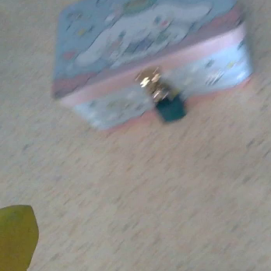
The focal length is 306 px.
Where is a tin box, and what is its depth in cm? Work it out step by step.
Location: (151, 33)
Endpoints: (53, 72), (241, 8)
Apparent size = sqrt((241 - 53)^2 + (72 - 8)^2) = 199 px
Physical size ≈ 17.6 cm
Depth = focal length * physical size / apparent size = 306 * 17.6 / 199 = 27.1 cm
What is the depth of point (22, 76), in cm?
42.5
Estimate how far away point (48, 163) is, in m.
0.328
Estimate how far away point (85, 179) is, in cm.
30.0
